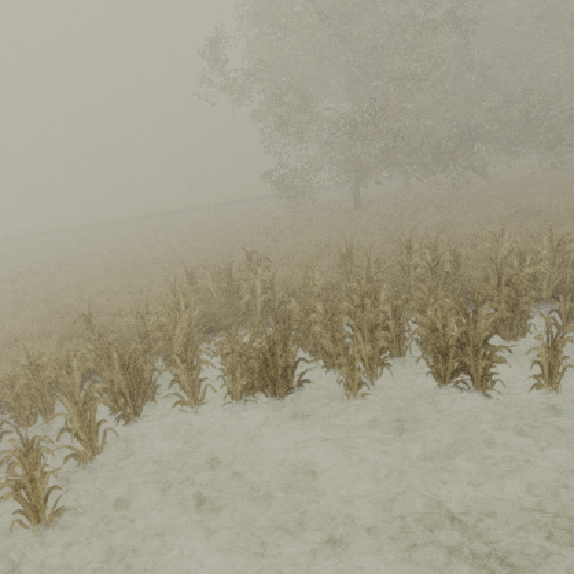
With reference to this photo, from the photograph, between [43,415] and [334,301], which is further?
[334,301]

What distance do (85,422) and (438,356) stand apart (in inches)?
226

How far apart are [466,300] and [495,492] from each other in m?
5.91

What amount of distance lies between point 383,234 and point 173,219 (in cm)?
2186

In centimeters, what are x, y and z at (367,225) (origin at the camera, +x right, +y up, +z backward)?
(359, 281, -2112)

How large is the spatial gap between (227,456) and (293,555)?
84.8 inches

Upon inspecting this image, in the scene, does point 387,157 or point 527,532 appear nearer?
point 527,532

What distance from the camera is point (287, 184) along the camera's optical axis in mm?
27065

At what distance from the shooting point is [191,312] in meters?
9.38

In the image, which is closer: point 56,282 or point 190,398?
point 190,398

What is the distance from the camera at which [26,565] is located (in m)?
5.27

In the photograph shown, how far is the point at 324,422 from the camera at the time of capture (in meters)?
7.89

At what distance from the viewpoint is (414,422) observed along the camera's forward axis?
7.64 meters

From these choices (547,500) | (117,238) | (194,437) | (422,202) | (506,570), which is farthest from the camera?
(117,238)

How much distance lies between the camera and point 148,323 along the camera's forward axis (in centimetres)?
922

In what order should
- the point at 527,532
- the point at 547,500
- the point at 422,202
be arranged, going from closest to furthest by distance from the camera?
1. the point at 527,532
2. the point at 547,500
3. the point at 422,202

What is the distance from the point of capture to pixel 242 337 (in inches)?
357

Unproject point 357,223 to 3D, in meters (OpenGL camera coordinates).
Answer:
(3.14, 2.94, -21.05)

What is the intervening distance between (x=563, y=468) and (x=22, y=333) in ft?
43.2

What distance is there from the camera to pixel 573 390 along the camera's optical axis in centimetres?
793

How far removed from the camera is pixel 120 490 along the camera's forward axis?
6474mm

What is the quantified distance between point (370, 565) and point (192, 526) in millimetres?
2347

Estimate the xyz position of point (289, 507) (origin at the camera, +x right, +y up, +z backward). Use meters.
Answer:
(0.00, -3.09, -6.14)
